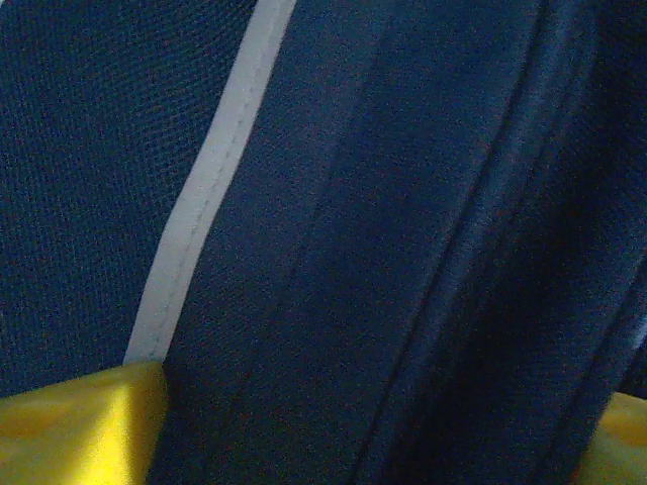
Estimate the distance from the camera to the point at <33, 401>. Give it in centimeters. Use a full sentence.

The z-distance from the camera to the point at <33, 401> is 7.1 centimetres.

Could you work out the distance between the point at <169, 274> and the point at <81, 429>? Give it in centimeters. Use a full sentence.

The distance separating the point at <169, 274> and the point at <81, 429> is roughly 3.2 centimetres.

Tell me the distance between the point at <33, 401> and the point at <48, 414>. Give it in centimeters. Use a full sentence.

The point at <33, 401> and the point at <48, 414> are 0.5 centimetres apart.

